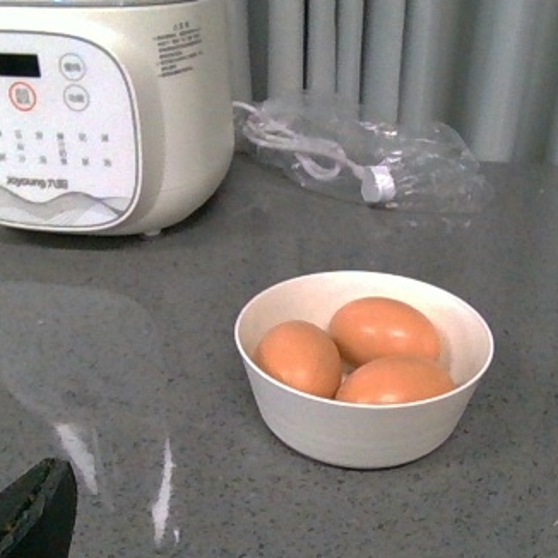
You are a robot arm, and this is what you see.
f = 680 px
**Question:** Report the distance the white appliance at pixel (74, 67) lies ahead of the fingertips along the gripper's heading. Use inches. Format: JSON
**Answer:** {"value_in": 14.6}

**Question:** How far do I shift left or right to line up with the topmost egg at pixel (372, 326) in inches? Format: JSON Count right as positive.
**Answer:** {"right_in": 1.4}

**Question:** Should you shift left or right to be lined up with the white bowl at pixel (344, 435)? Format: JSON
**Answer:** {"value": "right"}

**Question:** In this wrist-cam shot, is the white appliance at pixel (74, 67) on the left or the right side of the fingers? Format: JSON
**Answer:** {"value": "left"}

